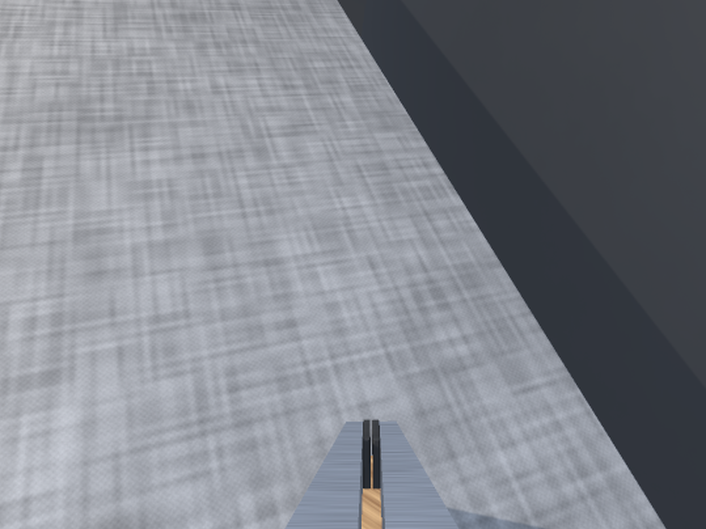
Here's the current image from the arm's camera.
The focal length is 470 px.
1. So how far away from us is the surface at x=108, y=17 in this picture in millimetres? No need to be exact. Reply in plain English.
389 millimetres from the camera.
2. How far back from the lens is the surface at x=689, y=122 in millimetres? No need to be exact. Reply in plain English.
Its depth is about 354 millimetres.
3. Compute the depth of the surface at x=595, y=55 in camera coordinates. I need it in millimetres. No need to be exact. Reply in plain English.
It's roughly 428 millimetres from the lens.
4. Camera distance of the surface at x=394, y=83 in millimetres? No need to be exact. Reply in plain English.
The camera is 837 millimetres from the surface at x=394, y=83.
5. Work out which of the surface at x=571, y=42 and the surface at x=34, y=495 is closer to the camera. Reply in plain English.
The surface at x=34, y=495 sits closer.
